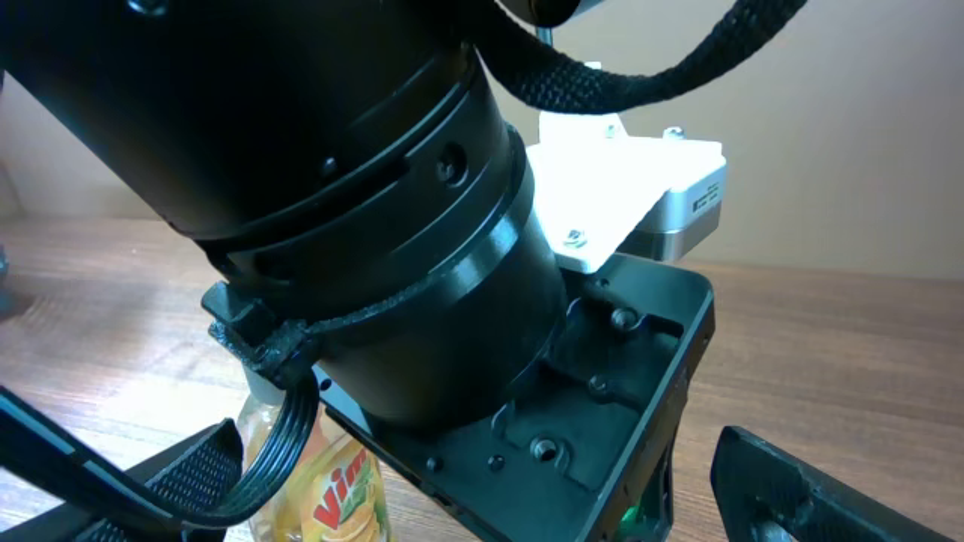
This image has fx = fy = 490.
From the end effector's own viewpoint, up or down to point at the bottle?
down
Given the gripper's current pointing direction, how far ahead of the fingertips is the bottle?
6.7cm
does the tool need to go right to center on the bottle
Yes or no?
no
